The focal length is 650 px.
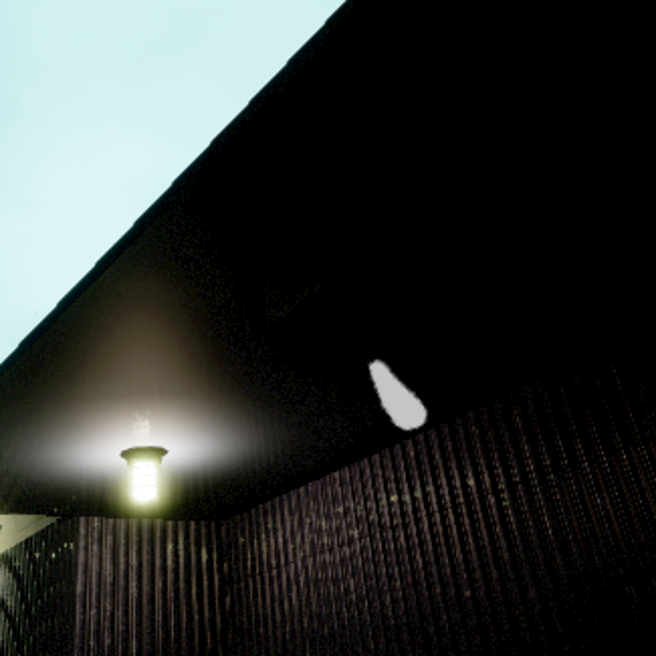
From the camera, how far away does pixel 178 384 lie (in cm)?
489

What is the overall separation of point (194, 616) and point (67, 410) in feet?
14.1

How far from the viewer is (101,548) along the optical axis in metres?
7.73

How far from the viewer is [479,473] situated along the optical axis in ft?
20.1

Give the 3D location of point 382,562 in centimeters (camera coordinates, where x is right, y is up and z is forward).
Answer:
(58, -247, 675)

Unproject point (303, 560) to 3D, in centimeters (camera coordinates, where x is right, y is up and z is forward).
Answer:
(-28, -275, 763)

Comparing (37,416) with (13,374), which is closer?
(13,374)

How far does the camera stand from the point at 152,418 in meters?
5.41

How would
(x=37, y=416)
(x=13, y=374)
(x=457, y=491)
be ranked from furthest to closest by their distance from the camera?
(x=457, y=491), (x=37, y=416), (x=13, y=374)

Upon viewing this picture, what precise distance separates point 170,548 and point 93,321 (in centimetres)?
522

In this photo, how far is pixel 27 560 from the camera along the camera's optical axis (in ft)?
27.9

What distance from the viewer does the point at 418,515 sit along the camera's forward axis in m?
6.54

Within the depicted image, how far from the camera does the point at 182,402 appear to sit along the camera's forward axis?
5199mm

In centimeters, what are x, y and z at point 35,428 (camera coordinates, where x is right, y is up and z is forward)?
(-232, -81, 526)

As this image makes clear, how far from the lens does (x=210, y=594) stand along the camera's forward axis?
840cm

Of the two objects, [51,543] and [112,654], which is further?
[51,543]

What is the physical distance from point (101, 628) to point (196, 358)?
4.50 meters

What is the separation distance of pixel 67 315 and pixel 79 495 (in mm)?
3796

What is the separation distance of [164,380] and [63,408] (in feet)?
2.81

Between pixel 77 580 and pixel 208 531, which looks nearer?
pixel 77 580

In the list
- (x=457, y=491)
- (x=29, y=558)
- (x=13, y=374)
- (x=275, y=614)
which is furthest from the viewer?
(x=29, y=558)

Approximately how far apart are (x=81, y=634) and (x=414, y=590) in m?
3.70

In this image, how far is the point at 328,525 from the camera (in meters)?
7.47
